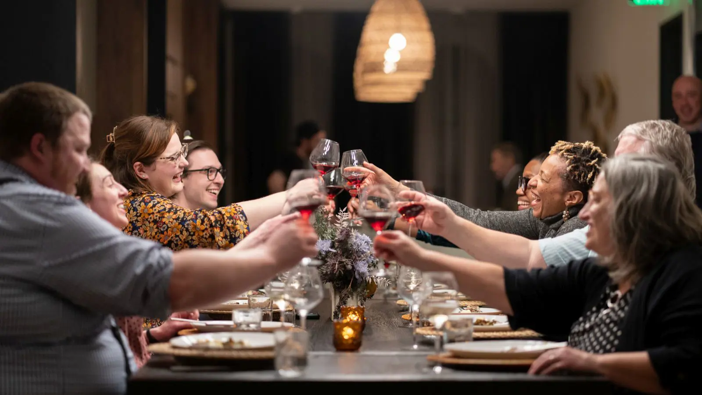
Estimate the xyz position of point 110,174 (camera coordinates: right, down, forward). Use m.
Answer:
(-0.69, -0.06, 2.36)

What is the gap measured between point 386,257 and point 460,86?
8936mm

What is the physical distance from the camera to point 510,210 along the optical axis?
27.3 feet

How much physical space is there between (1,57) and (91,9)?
1877mm

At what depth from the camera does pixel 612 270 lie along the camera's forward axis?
2.03 metres

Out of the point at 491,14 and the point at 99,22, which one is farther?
the point at 491,14

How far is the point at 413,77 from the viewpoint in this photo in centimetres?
645

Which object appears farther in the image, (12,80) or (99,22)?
(99,22)

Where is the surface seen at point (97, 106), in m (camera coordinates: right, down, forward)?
(-1.91, -0.68, 6.21)

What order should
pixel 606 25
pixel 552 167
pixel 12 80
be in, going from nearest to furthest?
pixel 552 167 → pixel 12 80 → pixel 606 25

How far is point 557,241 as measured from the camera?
2664 millimetres

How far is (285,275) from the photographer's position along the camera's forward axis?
239 cm

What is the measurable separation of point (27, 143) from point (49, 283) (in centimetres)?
32

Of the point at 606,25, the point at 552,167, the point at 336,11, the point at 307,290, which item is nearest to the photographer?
the point at 307,290

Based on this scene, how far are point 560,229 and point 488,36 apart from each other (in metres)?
8.00

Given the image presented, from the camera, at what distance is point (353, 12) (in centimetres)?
1086

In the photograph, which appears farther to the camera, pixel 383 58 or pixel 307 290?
pixel 383 58

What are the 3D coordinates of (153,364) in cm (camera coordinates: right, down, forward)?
(-44, 37, 184)

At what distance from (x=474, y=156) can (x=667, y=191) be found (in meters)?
8.95

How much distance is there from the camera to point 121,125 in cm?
348

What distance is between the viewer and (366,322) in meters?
2.82

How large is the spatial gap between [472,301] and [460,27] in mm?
8151

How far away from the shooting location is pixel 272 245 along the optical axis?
1.89 metres
